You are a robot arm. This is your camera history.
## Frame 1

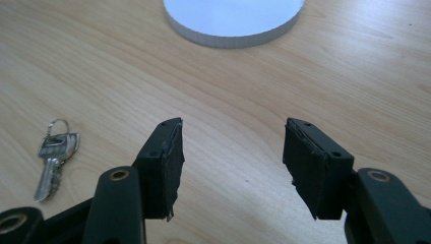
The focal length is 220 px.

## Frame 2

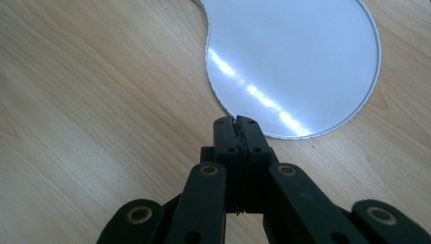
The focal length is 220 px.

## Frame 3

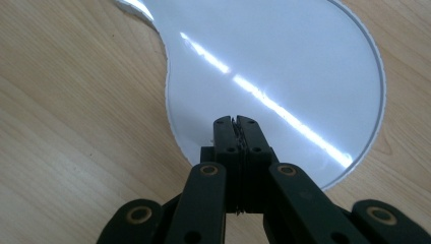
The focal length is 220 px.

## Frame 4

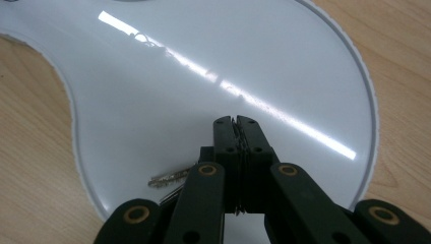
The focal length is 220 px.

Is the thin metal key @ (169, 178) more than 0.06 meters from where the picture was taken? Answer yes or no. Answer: Yes
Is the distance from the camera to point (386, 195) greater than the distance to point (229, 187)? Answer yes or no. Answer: Yes
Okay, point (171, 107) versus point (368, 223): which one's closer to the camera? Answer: Going with point (368, 223).
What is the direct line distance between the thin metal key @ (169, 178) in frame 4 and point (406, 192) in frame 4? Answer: I'd say 0.145 meters.
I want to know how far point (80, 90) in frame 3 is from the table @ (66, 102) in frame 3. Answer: I'd say 0.016 meters.
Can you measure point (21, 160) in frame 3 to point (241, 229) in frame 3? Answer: roughly 0.196 meters
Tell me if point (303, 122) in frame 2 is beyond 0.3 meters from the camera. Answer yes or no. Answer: No
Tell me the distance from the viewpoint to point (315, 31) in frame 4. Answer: Depth: 0.123 meters.
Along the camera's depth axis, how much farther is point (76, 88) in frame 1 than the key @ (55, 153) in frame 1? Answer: About 0.045 meters further away.
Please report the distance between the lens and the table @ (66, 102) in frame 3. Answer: The depth is 0.185 meters.
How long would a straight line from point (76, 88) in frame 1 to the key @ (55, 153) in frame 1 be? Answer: About 0.074 meters, straight-line.
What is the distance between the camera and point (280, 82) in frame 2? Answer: Close to 0.216 meters.
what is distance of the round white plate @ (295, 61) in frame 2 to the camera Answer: The camera is 0.218 meters from the round white plate @ (295, 61) in frame 2.
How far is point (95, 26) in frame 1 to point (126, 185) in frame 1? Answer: It comes to 0.272 meters.
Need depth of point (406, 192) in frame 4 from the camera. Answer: Roughly 0.135 meters from the viewpoint.
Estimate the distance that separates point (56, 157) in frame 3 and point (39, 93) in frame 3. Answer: My estimate is 0.056 meters.
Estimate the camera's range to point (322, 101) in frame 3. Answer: Estimated at 0.171 meters.
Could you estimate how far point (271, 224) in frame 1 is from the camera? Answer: Depth: 0.154 meters.
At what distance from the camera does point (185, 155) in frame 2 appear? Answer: It's roughly 0.231 meters from the lens.
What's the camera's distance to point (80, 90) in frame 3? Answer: About 0.184 meters.
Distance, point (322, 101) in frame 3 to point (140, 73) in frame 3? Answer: 0.148 meters
